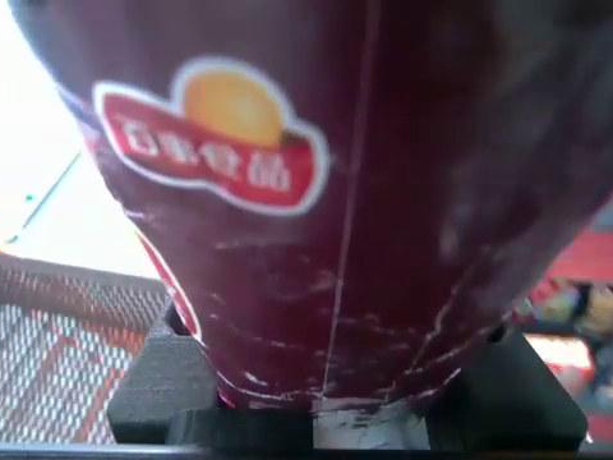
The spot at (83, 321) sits 19.6 inches from the camera.
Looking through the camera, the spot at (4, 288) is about 19.8 inches away.
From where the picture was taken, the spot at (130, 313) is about 18.3 inches away.
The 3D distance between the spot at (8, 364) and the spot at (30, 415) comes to 3.1 inches.
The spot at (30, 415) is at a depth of 17.5 inches.
